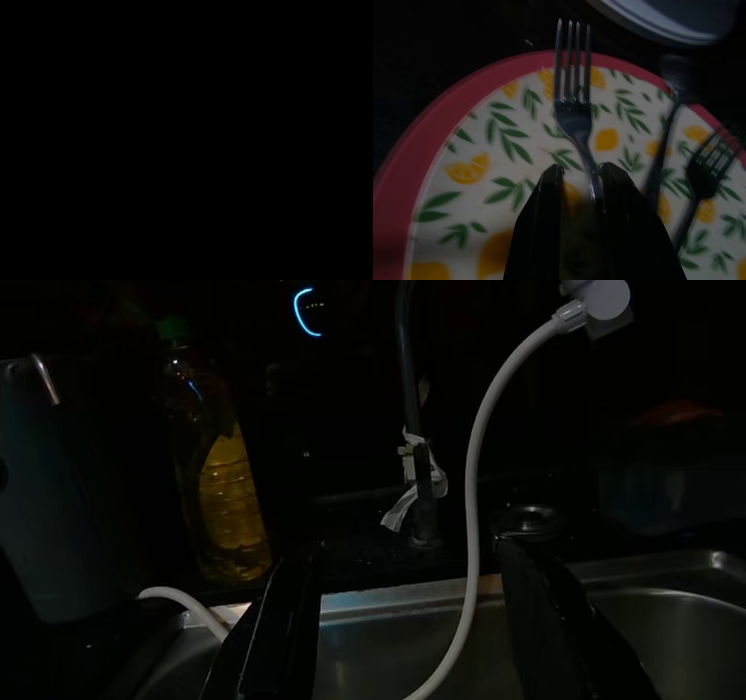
1. What distance separates pixel (536,127) from the camera? Measure in cm.
12cm
2. Which lies at the greater depth: the silver fork @ (574,110) or pixel (496,152)?
The silver fork @ (574,110)
3. From where this photo was taken, how far away is pixel (678,91)? Measure in cm.
17cm
4. From the camera, how far is pixel (487,132)? Measure in cm.
11cm
5. whats closer to the camera pixel (575,14) or pixel (379,265)
Pixel (379,265)
